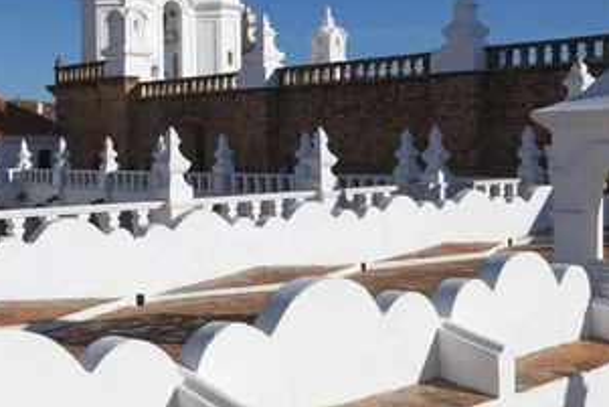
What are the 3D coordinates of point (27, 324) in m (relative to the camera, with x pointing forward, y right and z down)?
(7.28, -2.30, 1.01)

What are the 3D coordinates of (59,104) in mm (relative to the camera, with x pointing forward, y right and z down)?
(32961, -9264, -3749)

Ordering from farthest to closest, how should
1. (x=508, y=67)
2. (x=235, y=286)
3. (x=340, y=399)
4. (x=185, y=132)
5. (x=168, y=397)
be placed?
(x=185, y=132) > (x=508, y=67) > (x=235, y=286) > (x=340, y=399) > (x=168, y=397)

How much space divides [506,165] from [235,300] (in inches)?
494

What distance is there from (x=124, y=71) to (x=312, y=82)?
8673mm

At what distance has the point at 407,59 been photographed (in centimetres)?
2176

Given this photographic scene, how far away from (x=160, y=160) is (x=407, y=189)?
5208mm

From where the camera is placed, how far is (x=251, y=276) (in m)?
9.92

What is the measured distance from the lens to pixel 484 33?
805 inches

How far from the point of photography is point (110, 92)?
30598mm

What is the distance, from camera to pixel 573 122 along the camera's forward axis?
271 inches

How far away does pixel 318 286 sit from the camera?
4768 millimetres

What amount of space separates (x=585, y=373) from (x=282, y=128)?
65.7ft

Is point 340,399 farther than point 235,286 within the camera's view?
No

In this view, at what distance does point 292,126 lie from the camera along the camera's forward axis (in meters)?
25.0

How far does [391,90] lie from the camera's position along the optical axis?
2217cm

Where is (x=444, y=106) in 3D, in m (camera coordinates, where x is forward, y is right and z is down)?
(20.75, 3.21, -2.25)

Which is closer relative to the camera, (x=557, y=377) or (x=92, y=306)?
(x=557, y=377)

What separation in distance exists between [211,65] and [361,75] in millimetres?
13298

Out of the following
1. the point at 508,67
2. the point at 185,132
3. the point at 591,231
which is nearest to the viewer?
the point at 591,231

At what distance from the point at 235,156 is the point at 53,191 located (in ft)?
21.0

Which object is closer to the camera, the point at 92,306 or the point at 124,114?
the point at 92,306

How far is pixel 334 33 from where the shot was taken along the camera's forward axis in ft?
96.8
